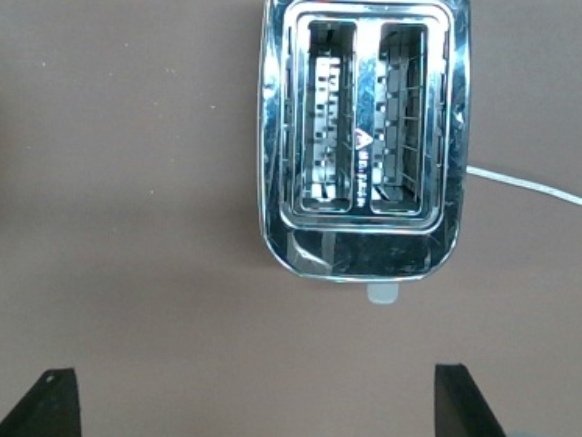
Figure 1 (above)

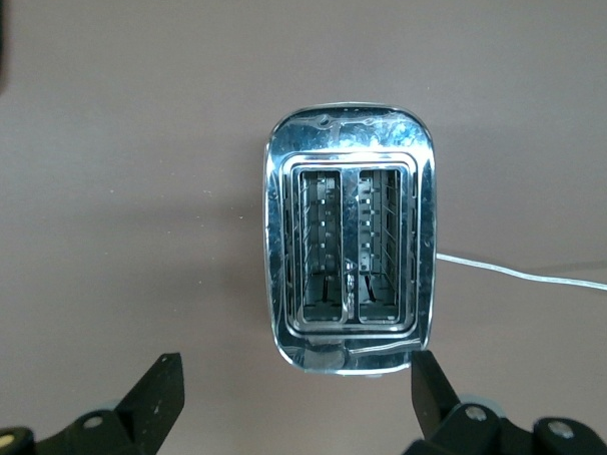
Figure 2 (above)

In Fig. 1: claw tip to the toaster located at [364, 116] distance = 12 in
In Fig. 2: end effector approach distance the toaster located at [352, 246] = 7 in
